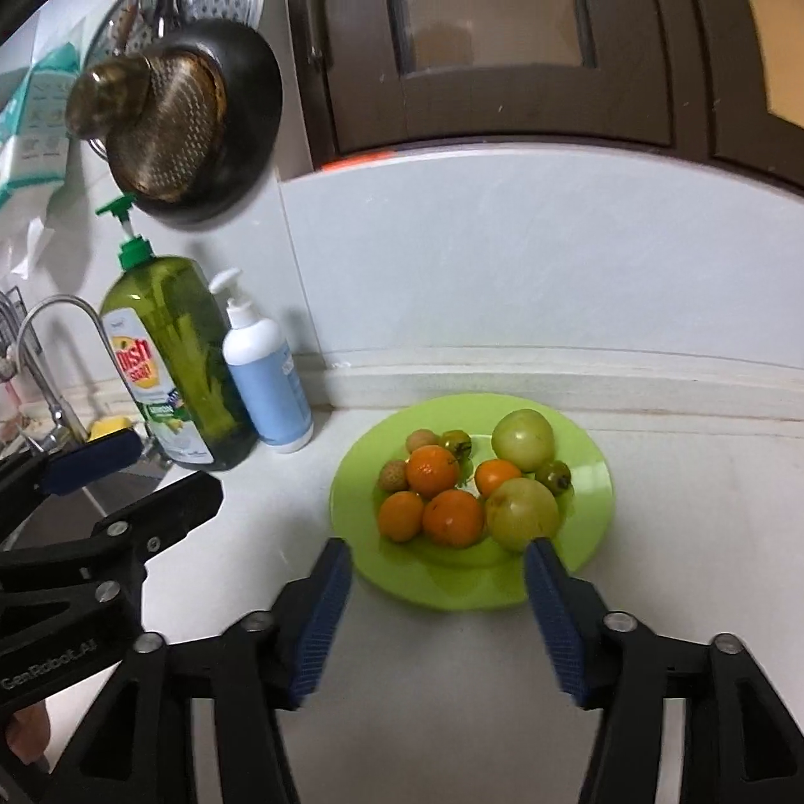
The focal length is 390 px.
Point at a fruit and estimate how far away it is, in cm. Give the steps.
Pixel: (451, 518)
Edge pixels: (422, 516), (485, 521)
Span in the image = √((485 − 422)² + (521 − 516)²) = 63 px
Actual span ≈ 4.3 cm
Distance from the camera = focal length × actual span ÷ span in the image = 390 × 4.3 ÷ 63 = 26.6 cm
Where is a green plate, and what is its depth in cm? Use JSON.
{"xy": [585, 460], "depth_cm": 30.3}
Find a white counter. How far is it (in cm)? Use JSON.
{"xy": [720, 575], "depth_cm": 22.3}
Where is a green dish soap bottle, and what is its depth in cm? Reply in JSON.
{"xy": [176, 358], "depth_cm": 28.3}
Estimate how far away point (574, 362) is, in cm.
36.0
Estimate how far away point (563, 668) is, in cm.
7.5
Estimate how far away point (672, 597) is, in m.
0.220
